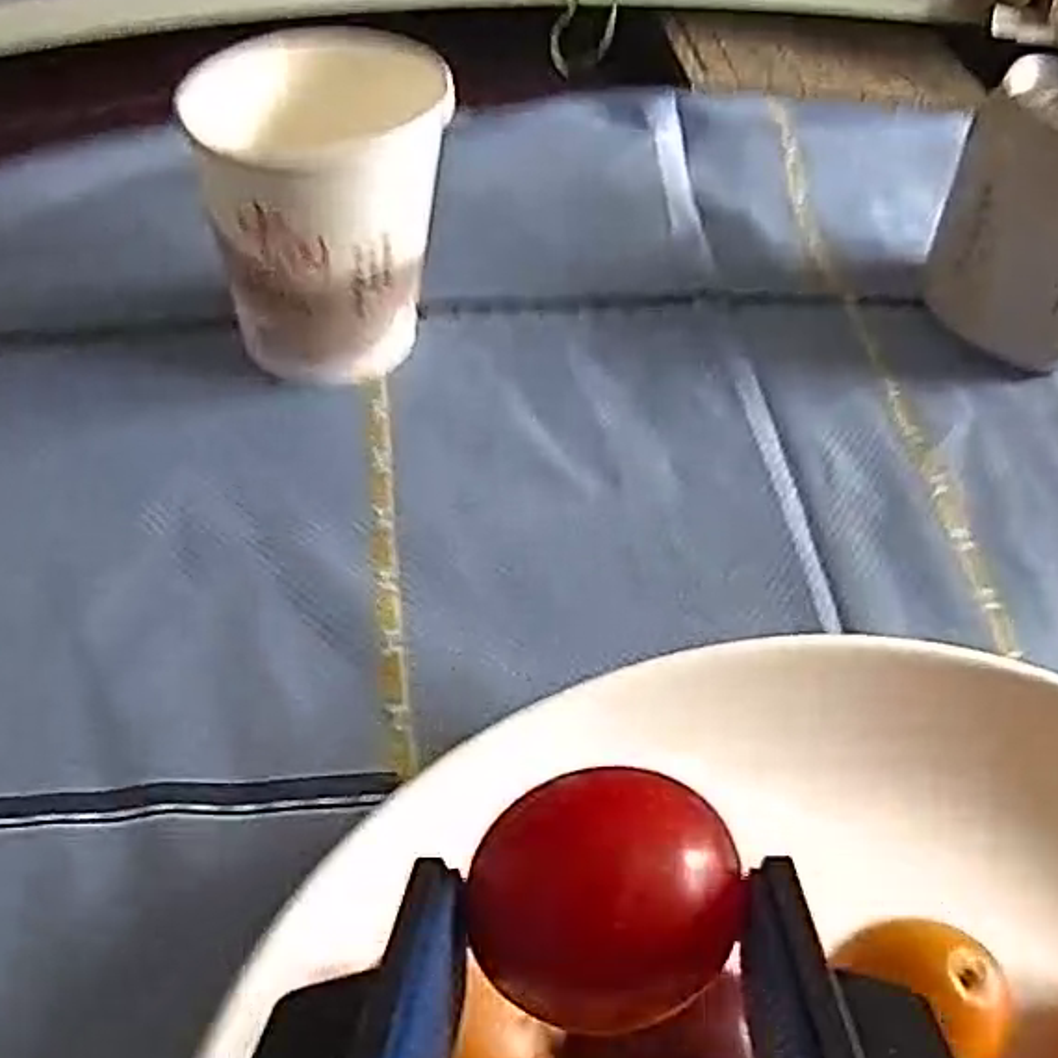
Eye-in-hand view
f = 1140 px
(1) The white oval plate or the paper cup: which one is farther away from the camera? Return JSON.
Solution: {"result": "paper cup"}
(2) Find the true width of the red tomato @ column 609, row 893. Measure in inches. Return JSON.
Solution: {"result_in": 1.1}
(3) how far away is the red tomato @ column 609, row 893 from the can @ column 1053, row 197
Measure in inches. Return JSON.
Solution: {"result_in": 11.2}
